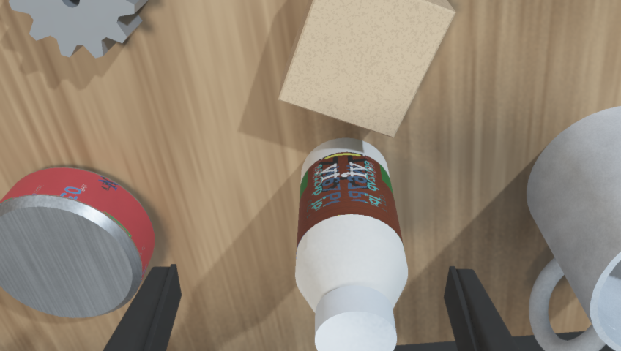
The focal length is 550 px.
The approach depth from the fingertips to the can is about 115 mm.
